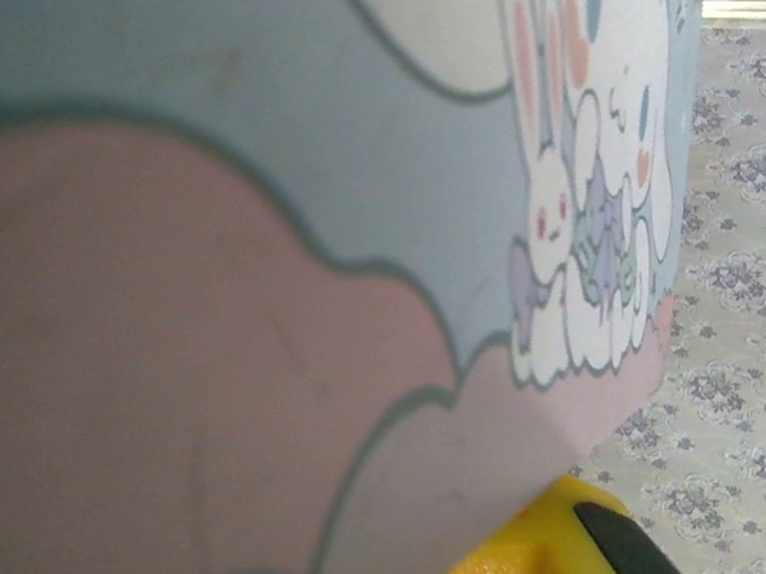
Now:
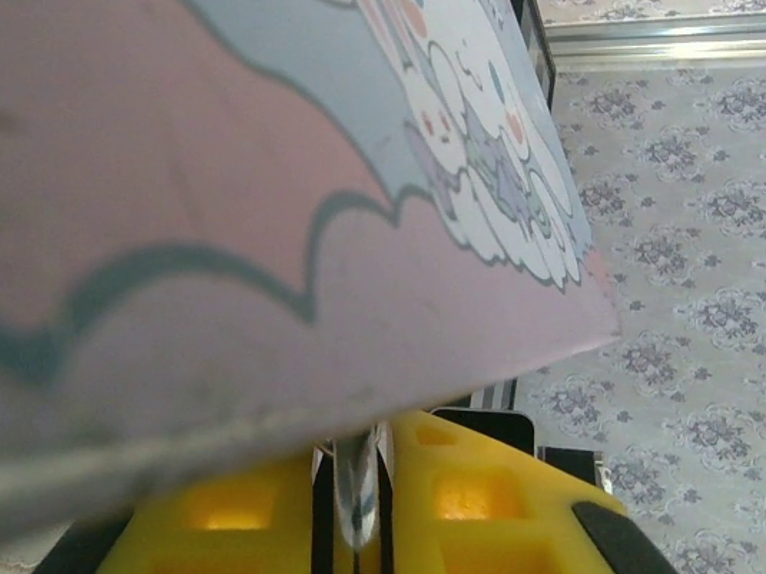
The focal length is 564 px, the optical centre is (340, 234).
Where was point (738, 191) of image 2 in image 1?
[761, 156]
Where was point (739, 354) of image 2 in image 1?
[745, 315]
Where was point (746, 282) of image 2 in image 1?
[759, 247]
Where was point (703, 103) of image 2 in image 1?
[736, 65]
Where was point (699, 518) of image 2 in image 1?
[690, 464]
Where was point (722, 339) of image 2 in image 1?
[729, 300]
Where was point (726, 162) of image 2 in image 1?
[753, 127]
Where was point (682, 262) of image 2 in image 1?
[698, 224]
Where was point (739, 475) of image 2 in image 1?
[732, 427]
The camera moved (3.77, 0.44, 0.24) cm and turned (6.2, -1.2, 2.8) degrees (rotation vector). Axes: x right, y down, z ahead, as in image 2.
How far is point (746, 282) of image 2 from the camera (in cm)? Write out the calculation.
In image 1: (759, 247)
Lens distortion: small
Without the rotation = (759, 247) rotated by (-6.2, 1.2, -2.8) degrees = (782, 288)
Shift in x = 782 − 746 = 36 px
Pixels from centre = 782 − 340 = 442 px
Depth = (focal length × move right − pixels from centre × move ahead) ÷ shift = (564 × 3.77 − 442 × 0.24) ÷ 36 = (2126.28 − 106.08) ÷ 36 = 2020.2 ÷ 36 = 56.1 cm
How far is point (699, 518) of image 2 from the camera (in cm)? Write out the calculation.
In image 1: (690, 464)
Lens distortion: small
Without the rotation = (690, 464) rotated by (-6.2, 1.2, -2.8) degrees = (738, 523)
Shift in x = 738 − 699 = 39 px
Pixels from centre = 738 − 340 = 398 px
Depth = (focal length × move right − pixels from centre × move ahead) ÷ shift = (564 × 3.77 − 398 × 0.24) ÷ 39 = (2126.28 − 95.52) ÷ 39 = 2030.76 ÷ 39 = 52.1 cm
